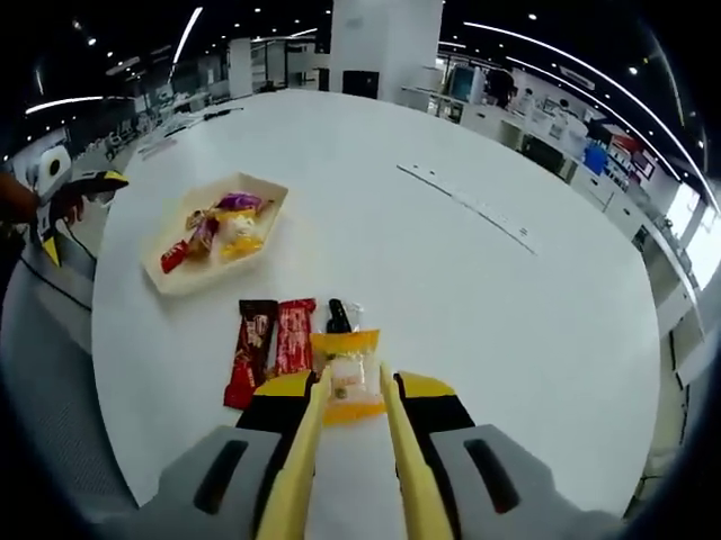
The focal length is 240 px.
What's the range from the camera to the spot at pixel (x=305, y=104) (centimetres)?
86.3 cm or so.
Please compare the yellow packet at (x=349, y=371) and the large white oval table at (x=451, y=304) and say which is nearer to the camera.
Closer: the yellow packet
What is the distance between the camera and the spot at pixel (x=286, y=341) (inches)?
6.7 in from the camera.
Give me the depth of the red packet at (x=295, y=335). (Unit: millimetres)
The red packet at (x=295, y=335) sits about 175 mm away.
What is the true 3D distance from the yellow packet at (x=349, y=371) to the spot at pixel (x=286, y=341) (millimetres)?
Straight line: 53 mm.
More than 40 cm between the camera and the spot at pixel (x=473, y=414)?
No
